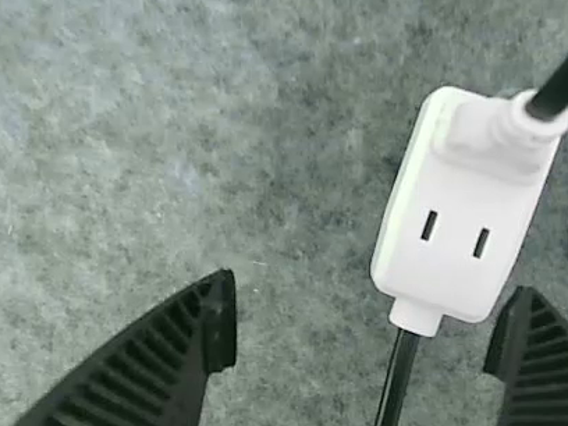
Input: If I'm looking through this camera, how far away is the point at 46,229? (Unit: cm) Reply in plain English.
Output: Close to 16.2 cm.
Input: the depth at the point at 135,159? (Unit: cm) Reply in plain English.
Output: It's 16.0 cm away.
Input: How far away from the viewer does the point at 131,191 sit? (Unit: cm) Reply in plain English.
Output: About 16.1 cm.
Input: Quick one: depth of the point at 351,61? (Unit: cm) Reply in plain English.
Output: Around 15.8 cm.
